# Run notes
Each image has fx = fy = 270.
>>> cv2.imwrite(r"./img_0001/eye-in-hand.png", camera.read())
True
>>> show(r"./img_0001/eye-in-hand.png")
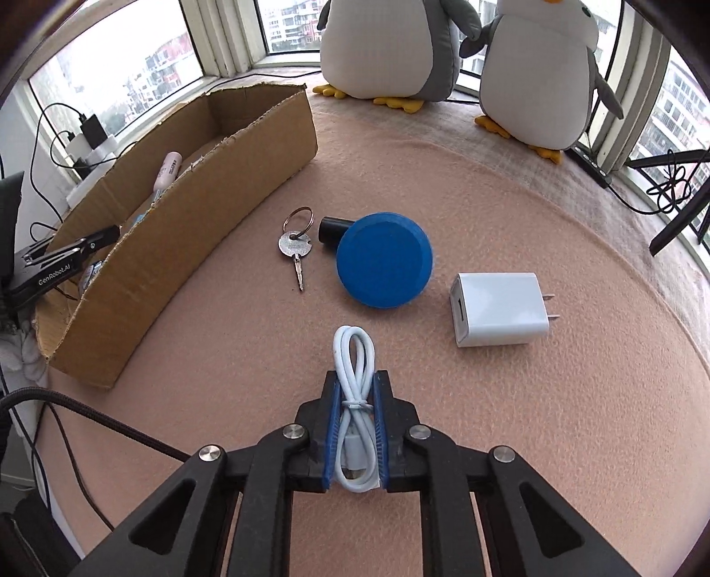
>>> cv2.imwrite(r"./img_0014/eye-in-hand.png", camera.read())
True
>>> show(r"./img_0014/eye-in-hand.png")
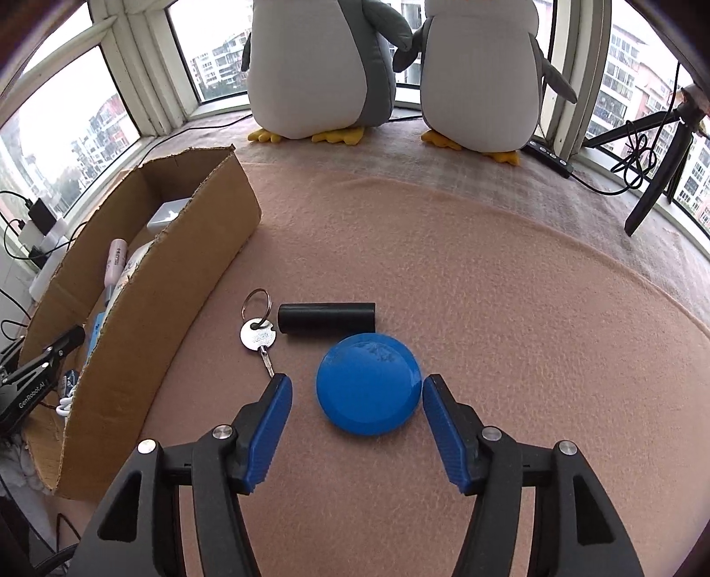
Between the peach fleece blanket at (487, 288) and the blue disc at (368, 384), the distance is 3.7 inches.
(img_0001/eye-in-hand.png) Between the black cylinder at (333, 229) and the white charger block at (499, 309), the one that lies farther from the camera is the black cylinder.
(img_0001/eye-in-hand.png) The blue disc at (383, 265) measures 1.9 inches across.
